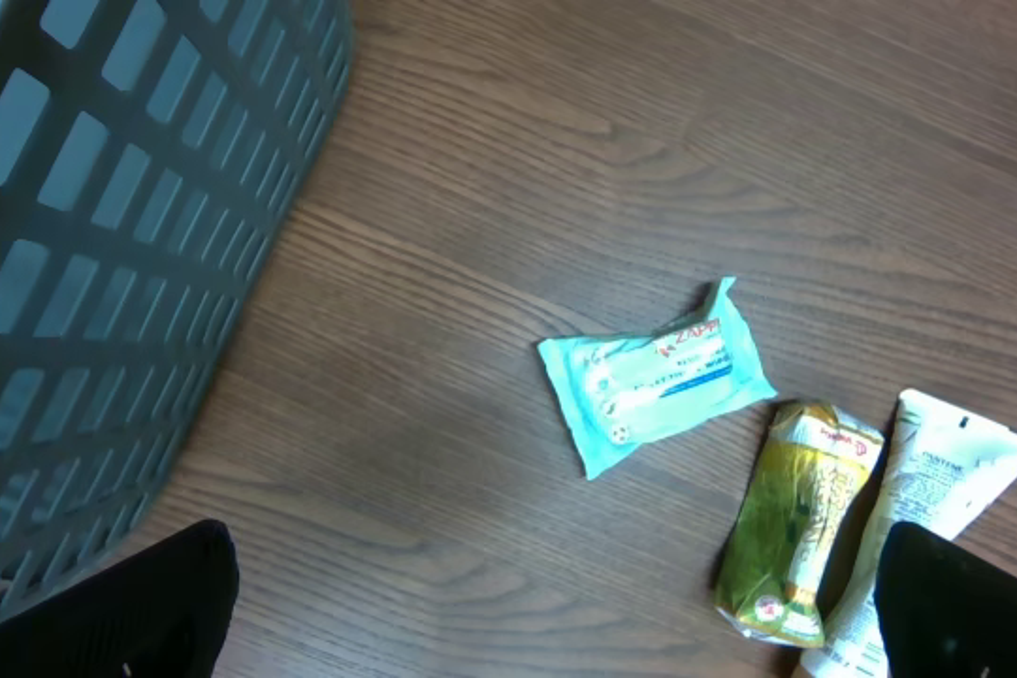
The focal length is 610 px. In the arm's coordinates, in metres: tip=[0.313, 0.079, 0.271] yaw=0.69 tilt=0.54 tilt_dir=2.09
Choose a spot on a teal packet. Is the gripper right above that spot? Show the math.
Teal packet: at (643, 387)
Spot straight below the gripper: (497, 433)
Offset right in the image: about 0.081 m
Offset up in the image: about 0.029 m
Image right, in the arm's axes = (cos(yaw), sin(yaw)) = (cos(0.69), sin(0.69)) = (0.771, 0.637)
Image up, in the arm's axes = (-sin(yaw), cos(yaw)) = (-0.637, 0.771)
Move = offset right * image right + offset up * image up = 0.081 * (0.771, 0.637) + 0.029 * (-0.637, 0.771) = (0.044, 0.074) m
Goal = tip + move = (0.313, 0.079) + (0.044, 0.074) = (0.357, 0.153) m
Distance to move = sqrt(0.044^2 + 0.074^2) = 0.086 m
Lined up (within 0.02 m)? 0.086 >= 0.02, so no
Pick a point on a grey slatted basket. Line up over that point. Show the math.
Grey slatted basket: at (140, 110)
Spot straight below the gripper: (497, 433)
Offset right in the image: about -0.111 m
Offset up in the image: about 0.106 m
Image right, in the arm's axes = (cos(yaw), sin(yaw)) = (cos(0.69), sin(0.69)) = (0.771, 0.637)
Image up, in the arm's axes = (-sin(yaw), cos(yaw)) = (-0.637, 0.771)
Move = offset right * image right + offset up * image up = -0.111 * (0.771, 0.637) + 0.106 * (-0.637, 0.771) = (-0.153, 0.011) m
Goal = tip + move = (0.313, 0.079) + (-0.153, 0.011) = (0.160, 0.090) m
Distance to move = sqrt((-0.153)^2 + 0.011^2) = 0.153 m
Lined up to begin with (within 0.02 m)? 0.153 >= 0.02, so no
